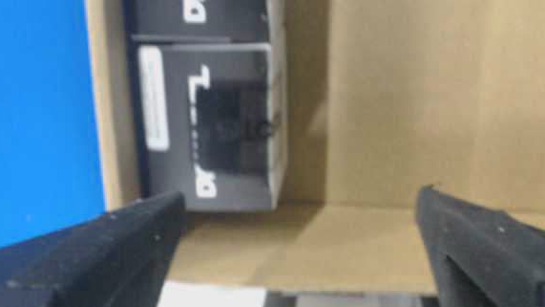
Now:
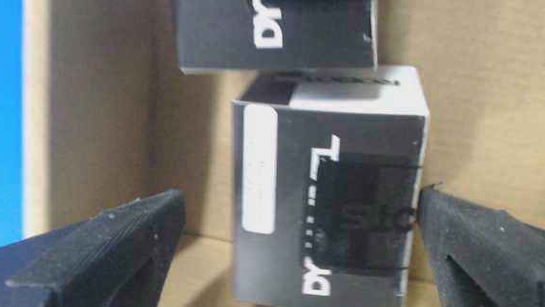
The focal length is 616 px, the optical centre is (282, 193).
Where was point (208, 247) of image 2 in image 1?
hidden
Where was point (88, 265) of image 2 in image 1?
on the gripper
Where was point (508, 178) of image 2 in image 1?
[459, 109]
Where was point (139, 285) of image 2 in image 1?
on the gripper
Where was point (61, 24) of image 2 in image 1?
[113, 32]
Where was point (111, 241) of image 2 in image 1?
on the gripper
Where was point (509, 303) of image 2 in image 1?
on the gripper
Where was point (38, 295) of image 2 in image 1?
on the gripper
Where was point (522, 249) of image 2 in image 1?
on the gripper
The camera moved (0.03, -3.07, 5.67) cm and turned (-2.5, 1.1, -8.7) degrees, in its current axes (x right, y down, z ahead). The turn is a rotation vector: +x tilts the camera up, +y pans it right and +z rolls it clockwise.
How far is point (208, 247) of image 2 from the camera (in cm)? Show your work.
Match in image 1: hidden, so can't triangulate
Depth by eye ≈ 22.3 cm
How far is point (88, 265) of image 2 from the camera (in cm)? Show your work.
Match in image 1: it moves with the camera, so can't triangulate
Depth by eye ≈ 10.0 cm
